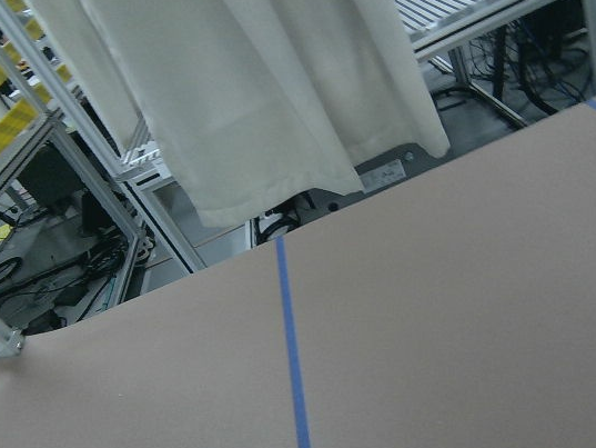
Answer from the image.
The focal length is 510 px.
Of the surface at <200, 367> and the surface at <312, 167>, the one farther from the camera is the surface at <312, 167>.
A string stretched from the surface at <236, 130> to the surface at <202, 128> would measure 76 mm.
Along the camera's viewing axis, the surface at <442, 18> is 1107 mm out.
Along the camera's viewing axis, the surface at <236, 130> is 1159 mm out.
The surface at <223, 188> lies at roughly 1212 mm from the camera.
In camera coordinates, the surface at <202, 128> has a depth of 1143 mm.
Seen from the camera, the surface at <245, 202> lies at a depth of 1256 mm.
